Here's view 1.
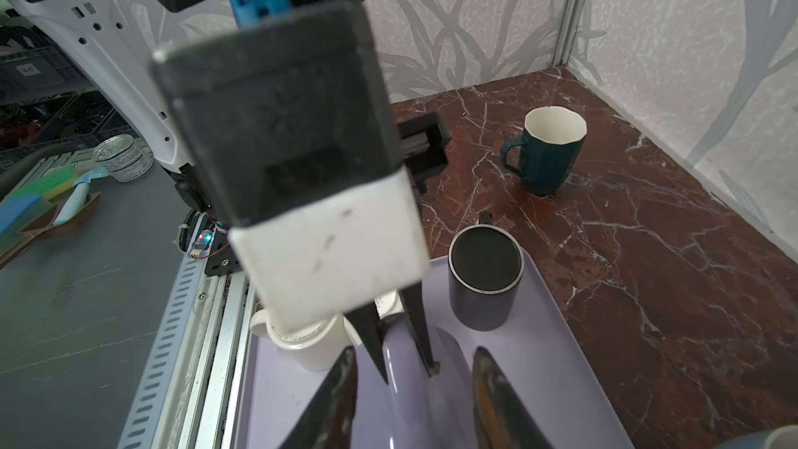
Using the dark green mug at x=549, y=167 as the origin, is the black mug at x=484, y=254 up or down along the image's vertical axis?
down
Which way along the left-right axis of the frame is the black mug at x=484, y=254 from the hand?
right
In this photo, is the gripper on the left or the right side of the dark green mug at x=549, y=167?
left
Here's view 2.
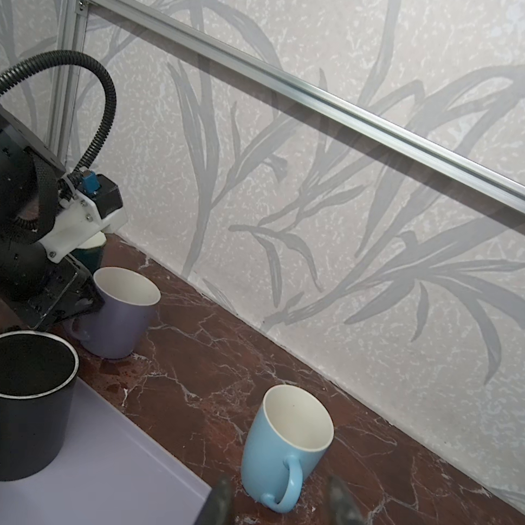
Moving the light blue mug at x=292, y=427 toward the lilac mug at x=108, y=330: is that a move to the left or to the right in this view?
left
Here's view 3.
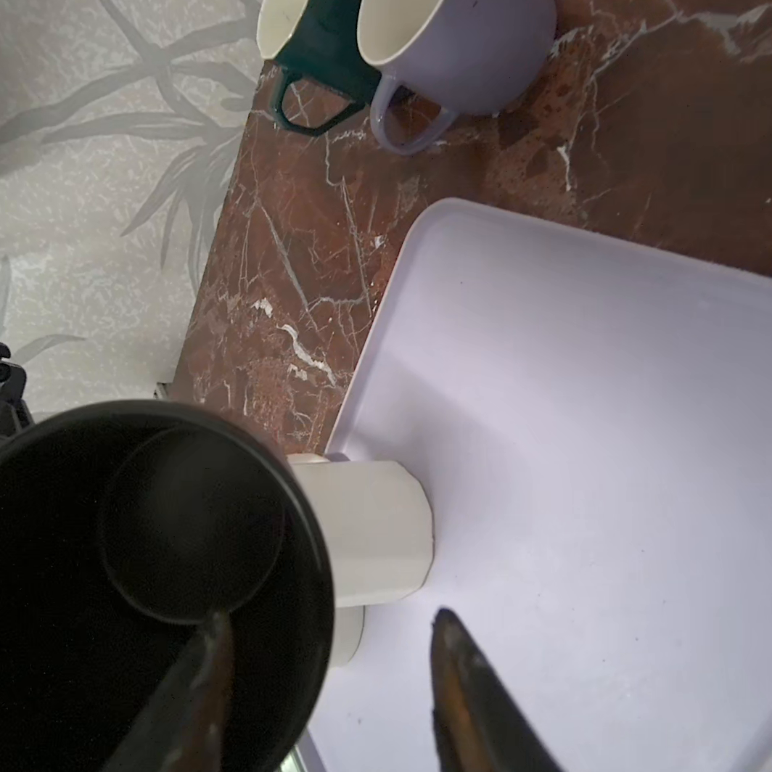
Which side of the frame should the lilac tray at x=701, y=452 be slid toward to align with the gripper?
left
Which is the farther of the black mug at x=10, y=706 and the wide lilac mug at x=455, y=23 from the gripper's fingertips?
the wide lilac mug
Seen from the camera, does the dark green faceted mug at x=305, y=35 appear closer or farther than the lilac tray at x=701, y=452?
farther
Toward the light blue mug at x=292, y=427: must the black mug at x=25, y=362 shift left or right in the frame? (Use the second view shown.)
right
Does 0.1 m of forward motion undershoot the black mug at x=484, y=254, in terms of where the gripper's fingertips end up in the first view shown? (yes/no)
yes
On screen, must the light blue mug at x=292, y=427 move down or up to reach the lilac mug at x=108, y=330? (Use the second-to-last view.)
up
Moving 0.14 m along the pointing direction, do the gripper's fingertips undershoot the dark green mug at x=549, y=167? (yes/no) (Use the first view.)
yes
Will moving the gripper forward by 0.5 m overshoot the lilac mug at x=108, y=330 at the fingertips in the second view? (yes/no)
yes
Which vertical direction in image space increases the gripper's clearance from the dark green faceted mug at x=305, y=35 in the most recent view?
down
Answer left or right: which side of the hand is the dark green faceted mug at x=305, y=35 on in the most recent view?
left
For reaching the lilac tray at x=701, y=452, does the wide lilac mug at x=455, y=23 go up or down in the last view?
down
